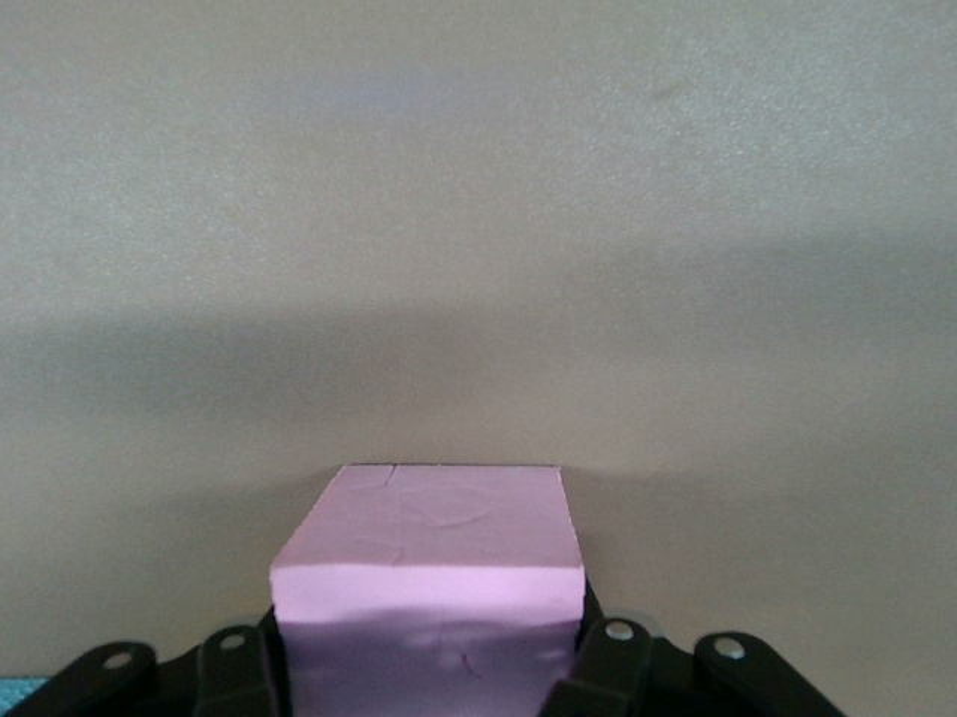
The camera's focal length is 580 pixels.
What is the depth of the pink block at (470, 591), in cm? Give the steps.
Actual size: about 5.9 cm
Opposite edges: (272, 591), (583, 591)
Apparent size = 583 - 272 = 311 px
Depth = focal length * actual size / apparent size = 580 * 5.9 / 311 = 11.0 cm
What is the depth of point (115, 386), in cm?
16.8
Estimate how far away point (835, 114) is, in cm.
14.8
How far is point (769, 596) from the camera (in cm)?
17.6
